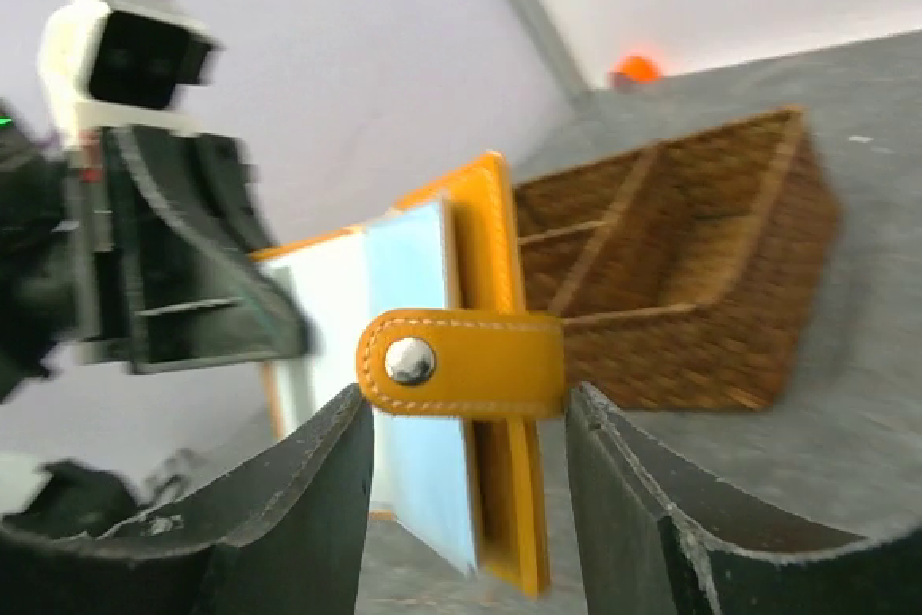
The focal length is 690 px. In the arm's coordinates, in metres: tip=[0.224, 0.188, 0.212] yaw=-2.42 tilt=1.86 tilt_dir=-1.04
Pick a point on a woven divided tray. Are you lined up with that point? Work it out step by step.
Woven divided tray: at (679, 232)
Where the gripper would land, going straight down: (469, 395)
Offset right in the picture ≈ 0.064 m
Offset up in the picture ≈ 0.353 m
Picture right, in the arm's axes = (cos(yaw), sin(yaw)) = (cos(-2.42), sin(-2.42)) = (-0.751, -0.661)
Picture up, in the arm's axes = (-sin(yaw), cos(yaw)) = (0.661, -0.751)
Move = offset right × picture right + offset up × picture up = 0.064 × (-0.751, -0.661) + 0.353 × (0.661, -0.751) = (0.185, -0.307) m
New position = tip + move = (0.224, 0.188) + (0.185, -0.307) = (0.409, -0.119) m
Length of the move = √(0.185² + (-0.307)²) = 0.358 m
Lined up (within 0.02 m)? 0.358 ≥ 0.02, so no
